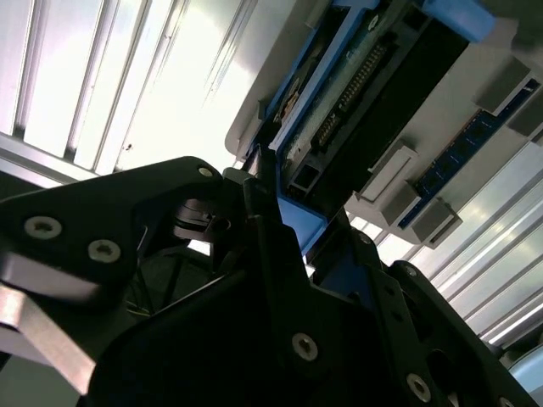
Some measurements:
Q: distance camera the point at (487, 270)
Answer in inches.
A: 13.6in or so.
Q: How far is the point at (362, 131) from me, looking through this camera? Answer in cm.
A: I'd estimate 11.0cm.
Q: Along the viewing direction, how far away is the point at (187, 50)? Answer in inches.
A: Roughly 9.3in from the viewpoint.
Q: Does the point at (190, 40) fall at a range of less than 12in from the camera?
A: yes
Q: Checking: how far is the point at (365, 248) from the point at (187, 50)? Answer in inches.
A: Somewhere around 7.7in.
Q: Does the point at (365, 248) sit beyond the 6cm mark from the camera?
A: yes
